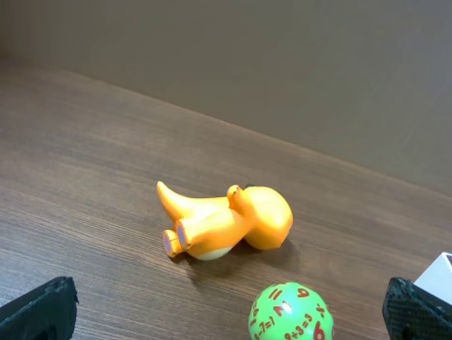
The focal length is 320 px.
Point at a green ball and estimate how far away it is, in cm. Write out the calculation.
Position in the image: (292, 331)
Endpoints: (249, 319), (332, 319)
Size in the image = 332 - 249 = 83 px
Physical size: about 6.2 cm
Depth = focal length * physical size / size in the image = 320 * 6.2 / 83 = 23.9 cm
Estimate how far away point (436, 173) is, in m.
0.622
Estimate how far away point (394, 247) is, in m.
0.442
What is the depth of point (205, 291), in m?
0.296
